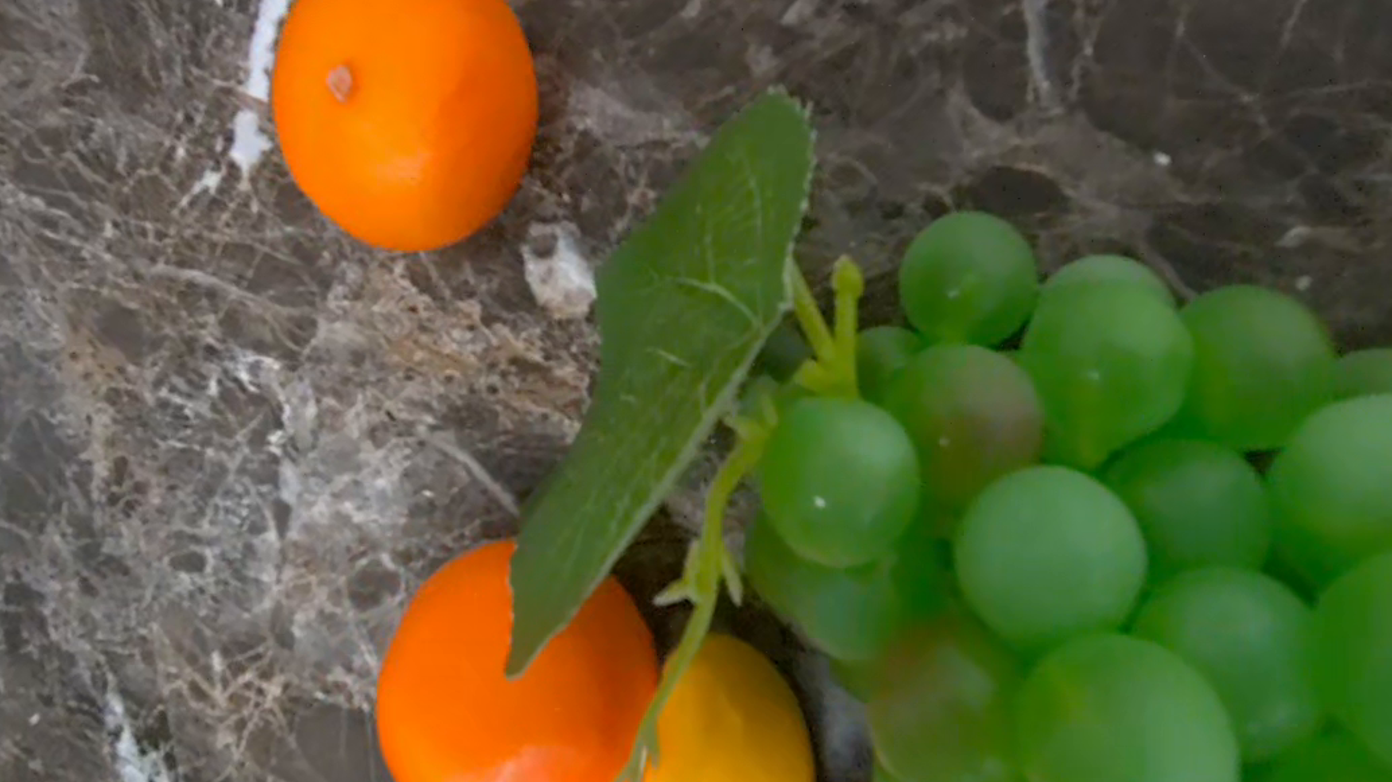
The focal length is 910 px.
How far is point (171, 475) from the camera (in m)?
0.178
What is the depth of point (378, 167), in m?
0.135
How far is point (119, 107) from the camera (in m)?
0.181
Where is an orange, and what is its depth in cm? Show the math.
Pixel: (407, 74)
Endpoints: (271, 95), (536, 95)
Apparent size = 536 - 271 = 265 px
Physical size ≈ 4.1 cm
Distance = focal length × physical size / apparent size = 910 × 4.1 / 265 = 14.1 cm
